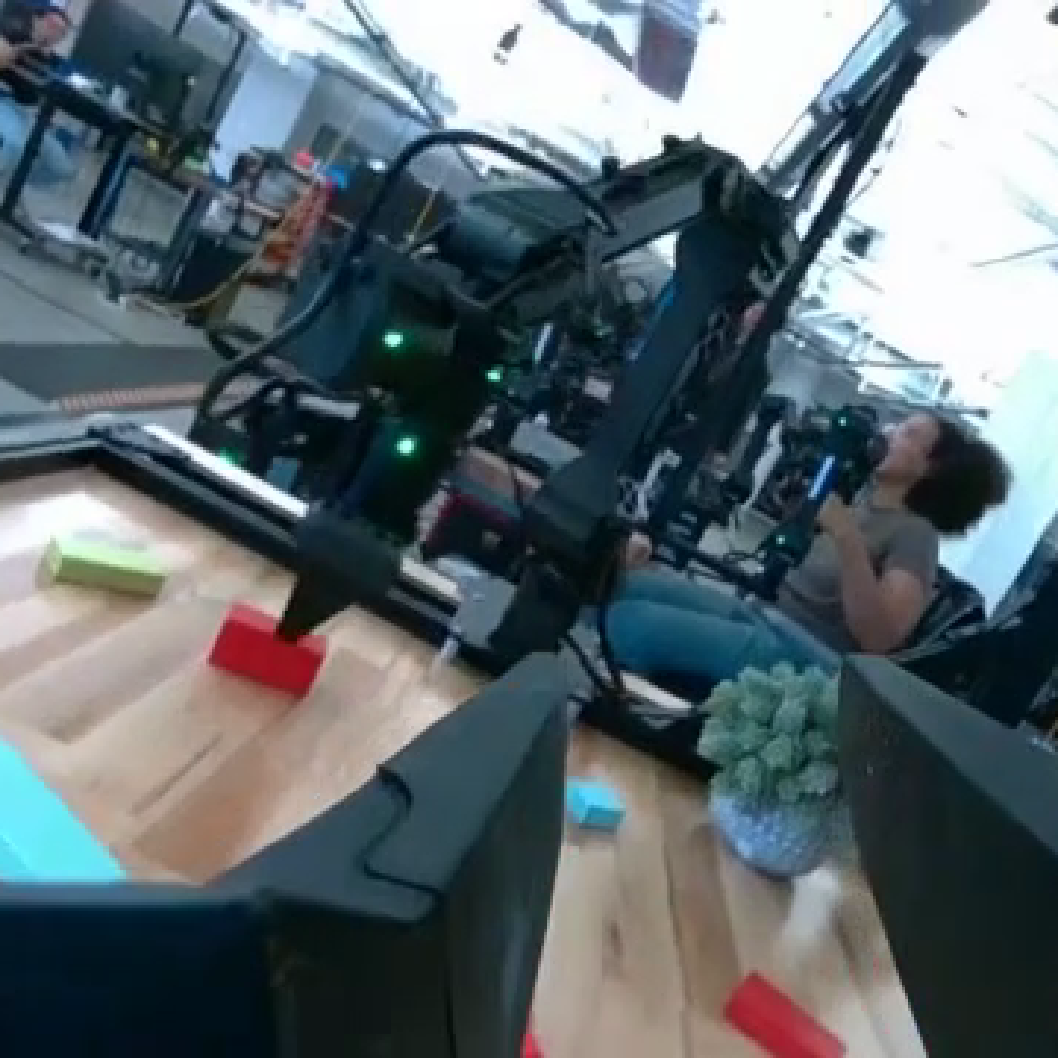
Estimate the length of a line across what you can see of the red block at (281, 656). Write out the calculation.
Physical size: about 6.1 cm
Endpoints: (218, 631), (319, 672)
Size in the image = sqrt((319 - 218)^2 + (672 - 631)^2) = 109 px
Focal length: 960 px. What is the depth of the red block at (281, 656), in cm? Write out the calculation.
Depth = focal length * physical size / size in the image = 960 * 6.1 / 109 = 53.7 cm
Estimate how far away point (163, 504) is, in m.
0.733
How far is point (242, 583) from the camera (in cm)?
67.0
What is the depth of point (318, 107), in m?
5.052
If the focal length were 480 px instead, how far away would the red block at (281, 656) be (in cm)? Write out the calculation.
Depth = focal length * physical size / size in the image = 480 * 6.1 / 109 = 26.9 cm
